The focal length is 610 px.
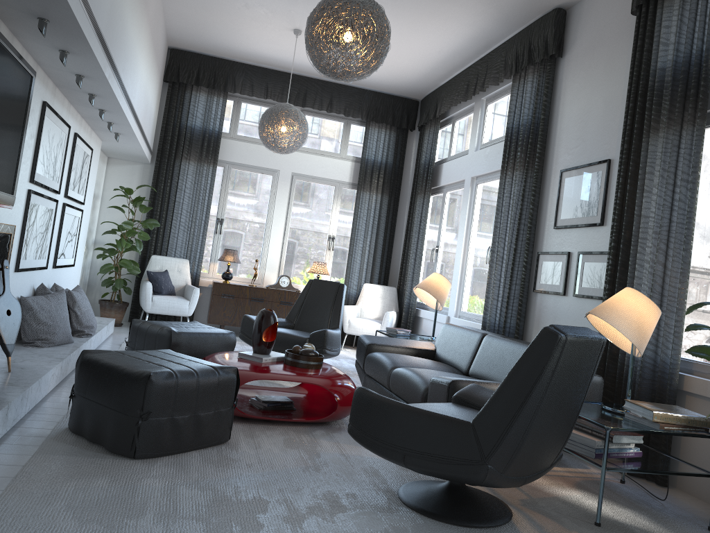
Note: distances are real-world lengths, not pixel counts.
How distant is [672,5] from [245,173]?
5.17 m

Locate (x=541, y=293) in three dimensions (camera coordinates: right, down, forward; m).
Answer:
(1.47, 0.40, 4.84)

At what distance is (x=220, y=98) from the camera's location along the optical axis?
750 centimetres

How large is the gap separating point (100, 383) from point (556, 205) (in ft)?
11.5

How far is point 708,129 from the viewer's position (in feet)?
11.6

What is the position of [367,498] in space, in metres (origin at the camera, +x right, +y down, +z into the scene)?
(0.05, 1.04, 2.48)

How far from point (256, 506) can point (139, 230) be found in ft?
16.4

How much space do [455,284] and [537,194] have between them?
1.71 metres

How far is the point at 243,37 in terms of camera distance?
22.1ft

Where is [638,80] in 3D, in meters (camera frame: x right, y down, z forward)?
(1.82, -1.04, 3.94)

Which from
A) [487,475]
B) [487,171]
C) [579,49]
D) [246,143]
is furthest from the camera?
[246,143]

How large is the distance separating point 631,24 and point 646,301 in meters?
2.25

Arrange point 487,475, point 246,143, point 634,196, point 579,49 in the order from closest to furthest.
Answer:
point 487,475
point 634,196
point 579,49
point 246,143

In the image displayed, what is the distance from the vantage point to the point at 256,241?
7.69 meters

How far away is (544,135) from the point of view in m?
5.04

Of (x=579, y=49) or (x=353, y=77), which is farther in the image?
(x=579, y=49)

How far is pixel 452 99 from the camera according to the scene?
22.5 ft

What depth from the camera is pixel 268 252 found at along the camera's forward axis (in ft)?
25.3

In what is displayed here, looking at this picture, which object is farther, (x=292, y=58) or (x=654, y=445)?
(x=292, y=58)

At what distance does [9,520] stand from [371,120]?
21.7ft

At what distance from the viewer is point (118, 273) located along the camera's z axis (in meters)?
6.67

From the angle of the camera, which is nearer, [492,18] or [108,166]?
[492,18]

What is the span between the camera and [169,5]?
611 centimetres
